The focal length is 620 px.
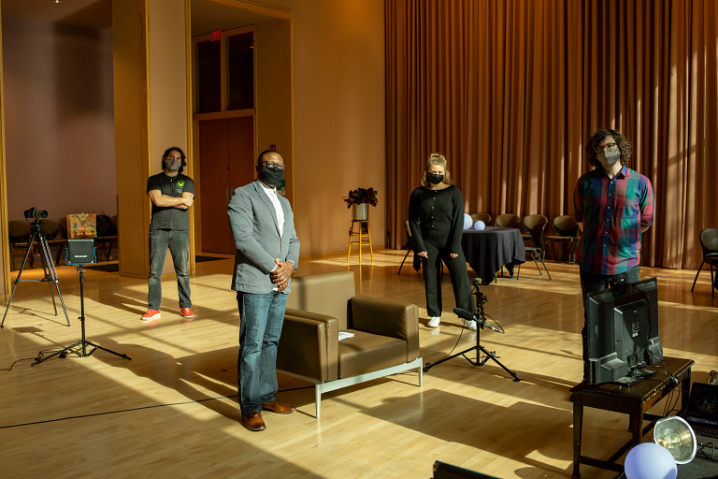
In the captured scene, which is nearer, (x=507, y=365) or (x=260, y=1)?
(x=507, y=365)

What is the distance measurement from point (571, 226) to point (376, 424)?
26.5 ft

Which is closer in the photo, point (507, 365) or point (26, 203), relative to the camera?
point (507, 365)

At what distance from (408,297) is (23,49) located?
843 cm

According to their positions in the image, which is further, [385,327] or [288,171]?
[288,171]

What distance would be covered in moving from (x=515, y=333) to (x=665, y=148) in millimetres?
6019

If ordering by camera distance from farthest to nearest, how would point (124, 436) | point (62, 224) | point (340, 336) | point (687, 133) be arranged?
point (62, 224), point (687, 133), point (340, 336), point (124, 436)

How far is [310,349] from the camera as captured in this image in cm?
382

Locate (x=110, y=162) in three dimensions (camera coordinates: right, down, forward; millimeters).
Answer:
(-5005, -1555, 12578)

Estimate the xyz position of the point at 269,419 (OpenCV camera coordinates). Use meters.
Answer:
(-0.54, 1.10, 3.80)

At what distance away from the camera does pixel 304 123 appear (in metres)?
12.1

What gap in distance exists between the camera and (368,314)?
14.8ft

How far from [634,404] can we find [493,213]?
9.80 meters

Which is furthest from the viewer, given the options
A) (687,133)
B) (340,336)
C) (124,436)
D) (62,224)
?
(62,224)

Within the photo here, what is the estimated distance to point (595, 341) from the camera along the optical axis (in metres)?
2.79

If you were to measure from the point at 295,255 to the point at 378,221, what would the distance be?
10.2 meters

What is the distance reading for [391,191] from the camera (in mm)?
14109

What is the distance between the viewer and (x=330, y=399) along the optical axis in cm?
420

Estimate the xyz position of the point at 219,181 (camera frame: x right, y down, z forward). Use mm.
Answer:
(-2930, -1205, 13078)

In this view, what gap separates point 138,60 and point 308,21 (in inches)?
153

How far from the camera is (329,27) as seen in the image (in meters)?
12.5

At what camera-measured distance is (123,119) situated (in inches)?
383

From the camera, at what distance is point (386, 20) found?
547 inches
